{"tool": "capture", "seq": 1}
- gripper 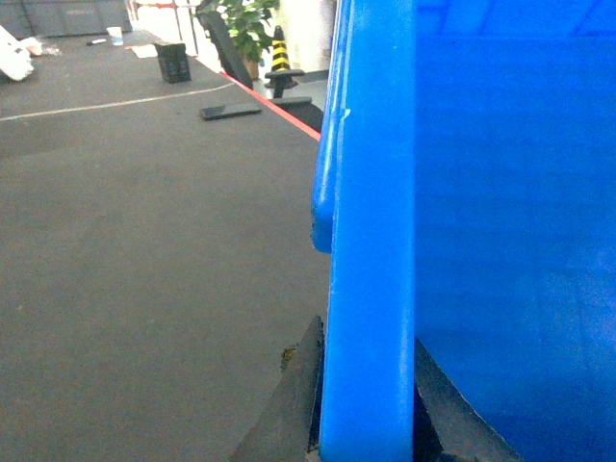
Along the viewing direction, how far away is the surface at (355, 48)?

About 3.4 inches

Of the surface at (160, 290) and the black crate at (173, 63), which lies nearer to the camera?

The surface at (160, 290)

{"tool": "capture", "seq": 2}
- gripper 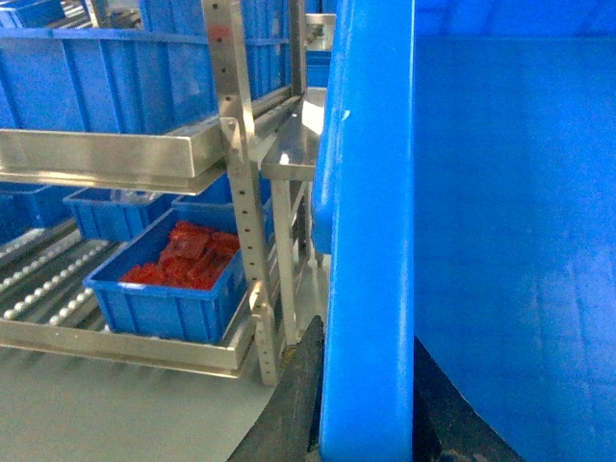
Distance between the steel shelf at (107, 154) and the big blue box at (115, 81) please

About 5.0 inches

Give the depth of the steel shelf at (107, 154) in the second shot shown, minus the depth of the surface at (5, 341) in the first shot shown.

9.3 inches

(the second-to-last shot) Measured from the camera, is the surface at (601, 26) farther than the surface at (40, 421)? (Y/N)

N

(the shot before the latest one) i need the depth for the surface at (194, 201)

About 29.2 inches

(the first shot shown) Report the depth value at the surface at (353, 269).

About 2.8 inches

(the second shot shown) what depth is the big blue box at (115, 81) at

About 25.2 inches

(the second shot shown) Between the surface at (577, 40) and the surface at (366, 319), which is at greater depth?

The surface at (577, 40)

